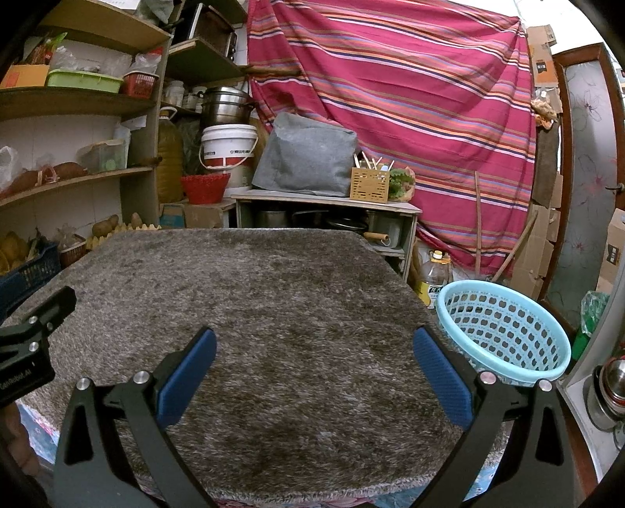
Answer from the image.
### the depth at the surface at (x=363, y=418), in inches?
about 6.1 inches

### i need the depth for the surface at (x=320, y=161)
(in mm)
about 945 millimetres

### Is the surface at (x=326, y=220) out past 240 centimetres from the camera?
no

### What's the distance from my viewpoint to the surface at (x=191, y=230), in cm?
about 56.9 centimetres

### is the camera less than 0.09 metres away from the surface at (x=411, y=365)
no

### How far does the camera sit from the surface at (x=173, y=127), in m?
about 0.913 metres

